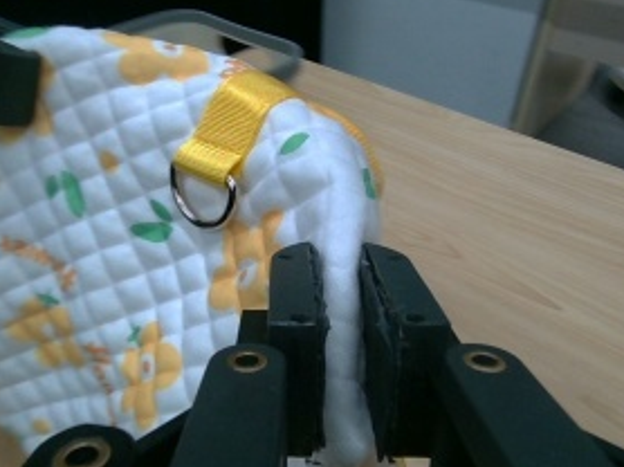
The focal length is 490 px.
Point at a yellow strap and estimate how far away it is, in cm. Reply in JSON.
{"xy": [212, 153], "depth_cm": 13.7}
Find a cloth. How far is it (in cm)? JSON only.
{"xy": [84, 295], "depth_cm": 17.4}
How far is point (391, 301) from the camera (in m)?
0.080
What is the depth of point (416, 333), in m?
0.073
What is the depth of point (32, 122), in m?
0.155
